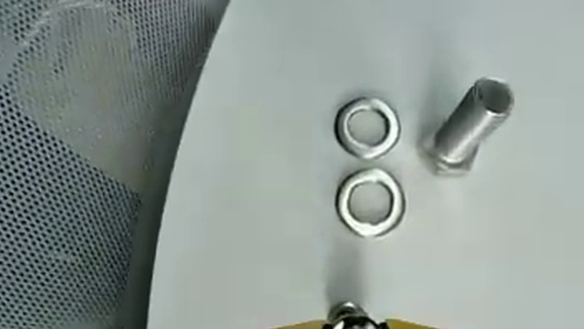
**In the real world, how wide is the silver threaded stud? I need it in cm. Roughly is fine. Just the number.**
2

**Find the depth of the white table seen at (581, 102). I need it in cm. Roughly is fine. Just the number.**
21

